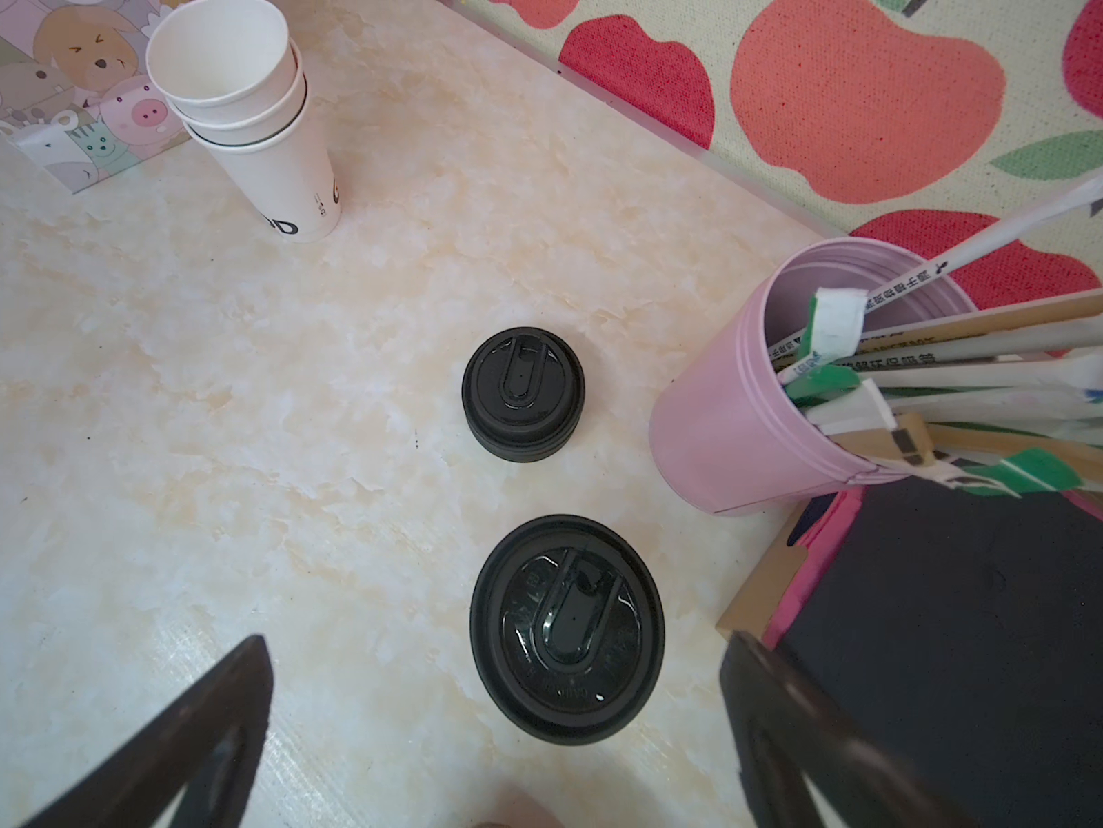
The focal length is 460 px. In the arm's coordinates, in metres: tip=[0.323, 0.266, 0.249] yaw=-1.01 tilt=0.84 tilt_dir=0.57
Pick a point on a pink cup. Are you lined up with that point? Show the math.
Pink cup: at (743, 455)
Spot straight below the gripper: (492, 619)
Error right in the picture ≈ 0.133 m
Error up in the picture ≈ 0.072 m
Picture right, in the arm's axes = (cos(yaw), sin(yaw)) = (cos(-1.01), sin(-1.01)) = (0.532, -0.847)
Picture up, in the arm's axes = (-sin(yaw), cos(yaw)) = (0.847, 0.532)
Move = error right · picture right + error up · picture up = 0.133 · (0.532, -0.847) + 0.072 · (0.847, 0.532) = (0.132, -0.074) m
New position = tip + move = (0.323, 0.266) + (0.132, -0.074) = (0.455, 0.192) m
Length of the move = √(0.132² + (-0.074)²) = 0.151 m
Lined up (within 0.02 m)? 0.151 ≥ 0.02, so no
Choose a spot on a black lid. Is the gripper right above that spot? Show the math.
Black lid: at (522, 386)
Spot straight below the gripper: (492, 619)
Error right in the picture ≈ 0.021 m
Error up in the picture ≈ 0.132 m
Picture right, in the arm's axes = (cos(yaw), sin(yaw)) = (cos(-1.01), sin(-1.01)) = (0.532, -0.847)
Picture up, in the arm's axes = (-sin(yaw), cos(yaw)) = (0.847, 0.532)
Move = error right · picture right + error up · picture up = 0.021 · (0.532, -0.847) + 0.132 · (0.847, 0.532) = (0.123, 0.052) m
New position = tip + move = (0.323, 0.266) + (0.123, 0.052) = (0.446, 0.318) m
Length of the move = √(0.123² + 0.052²) = 0.134 m
Lined up (within 0.02 m)? 0.134 ≥ 0.02, so no
